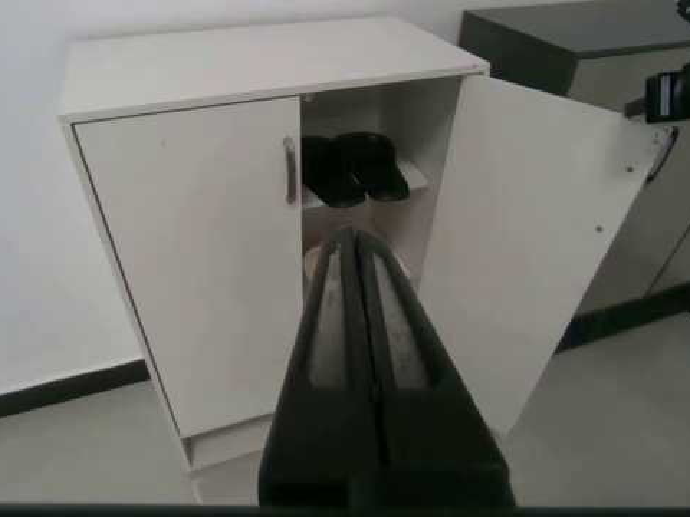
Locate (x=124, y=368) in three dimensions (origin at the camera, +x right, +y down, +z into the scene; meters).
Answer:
(-0.511, 0.254, 1.054)

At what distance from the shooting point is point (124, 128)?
0.47 m

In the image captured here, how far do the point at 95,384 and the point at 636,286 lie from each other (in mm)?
1322

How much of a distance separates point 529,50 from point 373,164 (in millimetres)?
288

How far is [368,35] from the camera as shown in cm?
68.8

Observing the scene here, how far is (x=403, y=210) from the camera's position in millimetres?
890

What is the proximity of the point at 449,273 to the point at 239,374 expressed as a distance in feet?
1.29

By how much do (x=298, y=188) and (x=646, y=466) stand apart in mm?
1009

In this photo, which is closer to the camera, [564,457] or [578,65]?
[578,65]

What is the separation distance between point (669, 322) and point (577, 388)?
0.40 m

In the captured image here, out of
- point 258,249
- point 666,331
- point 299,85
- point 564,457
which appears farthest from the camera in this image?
point 666,331

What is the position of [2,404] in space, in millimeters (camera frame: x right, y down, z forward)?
(-753, 320, 979)

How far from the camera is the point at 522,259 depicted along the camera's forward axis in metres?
0.69

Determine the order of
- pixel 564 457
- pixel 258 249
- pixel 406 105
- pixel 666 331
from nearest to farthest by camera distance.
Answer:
pixel 258 249, pixel 406 105, pixel 564 457, pixel 666 331

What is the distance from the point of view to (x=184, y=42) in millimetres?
636

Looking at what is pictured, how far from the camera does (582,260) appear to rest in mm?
632

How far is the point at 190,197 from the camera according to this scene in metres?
0.55

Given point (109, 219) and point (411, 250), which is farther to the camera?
point (411, 250)

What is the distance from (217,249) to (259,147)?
0.15 meters

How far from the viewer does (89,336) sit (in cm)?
97.4

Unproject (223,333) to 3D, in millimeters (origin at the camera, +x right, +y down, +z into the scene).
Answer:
(-188, 116, 714)

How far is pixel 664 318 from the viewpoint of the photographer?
1.39m
